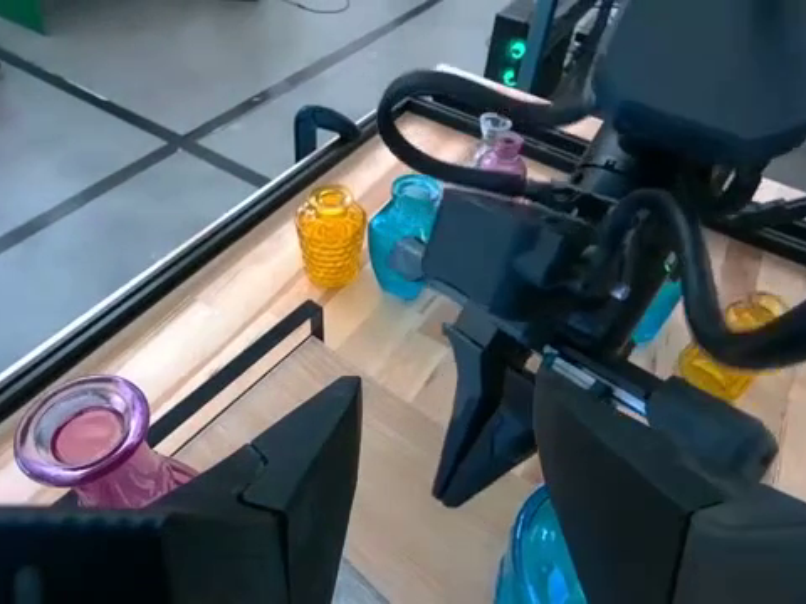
<question>If the small teal vase at (405, 218) stays put, which way does the pink vase at (84, 452) go to reach it, right or left?</question>
<answer>right</answer>
<question>Would you say the small teal vase at (405, 218) is closer to the viewer than the pink vase at (84, 452), or farther from the viewer?</question>
<answer>farther</answer>
<question>To move toward the pink vase at (84, 452), should the gripper go up or down in the image?</question>
<answer>down</answer>
<question>If the robot picked up the pink vase at (84, 452) and carried it over to the small teal vase at (405, 218), would it move up or down in the image?</question>
<answer>up</answer>
